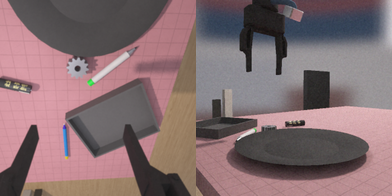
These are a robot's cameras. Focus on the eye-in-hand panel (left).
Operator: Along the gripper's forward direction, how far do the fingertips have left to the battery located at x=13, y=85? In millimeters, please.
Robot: Around 143 mm forward.
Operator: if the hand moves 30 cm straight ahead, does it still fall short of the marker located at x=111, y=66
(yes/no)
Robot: no
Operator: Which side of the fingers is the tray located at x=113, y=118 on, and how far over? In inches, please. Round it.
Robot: 3 in to the right, approximately.
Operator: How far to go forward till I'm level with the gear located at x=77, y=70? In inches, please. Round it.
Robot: I'd say 6 in.
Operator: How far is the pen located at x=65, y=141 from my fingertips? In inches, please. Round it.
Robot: My estimate: 9 in.
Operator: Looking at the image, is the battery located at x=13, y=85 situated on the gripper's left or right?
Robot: Left, that's it.
